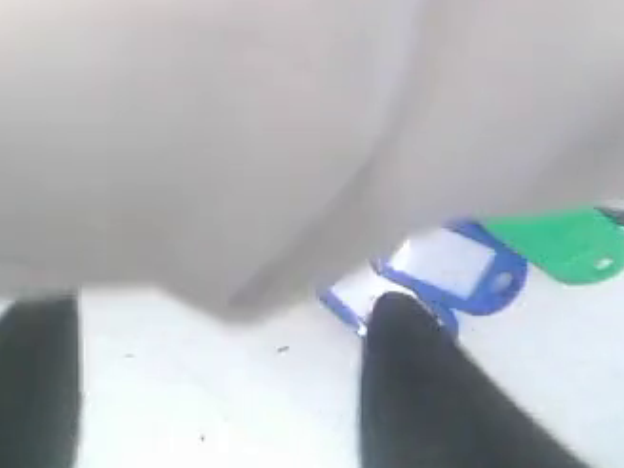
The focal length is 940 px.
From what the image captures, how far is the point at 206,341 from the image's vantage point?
0.244 m

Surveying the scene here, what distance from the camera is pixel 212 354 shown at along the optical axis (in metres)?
0.246

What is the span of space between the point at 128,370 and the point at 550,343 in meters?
0.110

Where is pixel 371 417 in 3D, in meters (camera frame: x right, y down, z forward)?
(0.007, 0.021, 0.115)

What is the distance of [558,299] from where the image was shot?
0.829ft

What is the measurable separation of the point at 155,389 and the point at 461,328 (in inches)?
3.17

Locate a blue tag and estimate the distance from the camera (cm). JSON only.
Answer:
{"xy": [448, 269], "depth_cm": 24.1}

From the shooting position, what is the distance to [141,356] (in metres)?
0.243

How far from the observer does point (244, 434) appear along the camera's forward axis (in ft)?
0.848

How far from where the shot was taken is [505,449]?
0.087 m

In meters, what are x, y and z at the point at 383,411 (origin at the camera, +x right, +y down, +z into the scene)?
(0.008, 0.019, 0.108)

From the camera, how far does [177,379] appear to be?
0.813 feet

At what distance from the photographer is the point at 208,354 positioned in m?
0.246

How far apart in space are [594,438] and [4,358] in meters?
0.214
